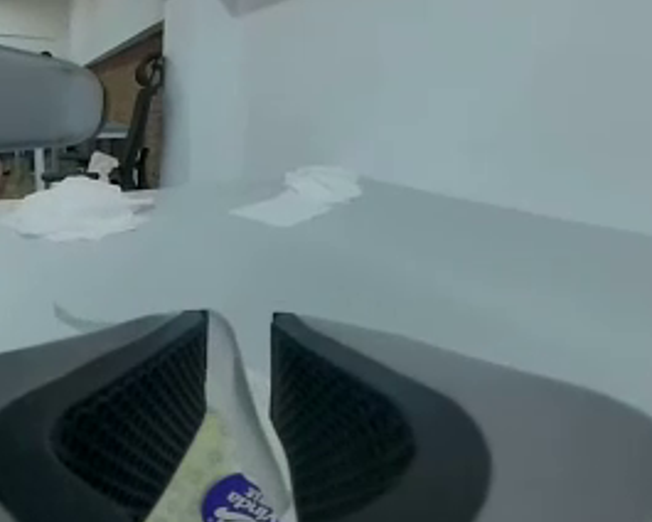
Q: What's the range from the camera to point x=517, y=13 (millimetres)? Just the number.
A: 633
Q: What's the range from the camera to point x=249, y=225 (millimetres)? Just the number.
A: 626
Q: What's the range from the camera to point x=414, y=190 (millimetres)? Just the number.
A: 928
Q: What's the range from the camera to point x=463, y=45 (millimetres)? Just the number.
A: 739
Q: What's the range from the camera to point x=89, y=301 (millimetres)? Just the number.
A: 356
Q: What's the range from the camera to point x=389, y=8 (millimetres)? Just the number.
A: 827
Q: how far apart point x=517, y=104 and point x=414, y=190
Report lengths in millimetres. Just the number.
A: 319
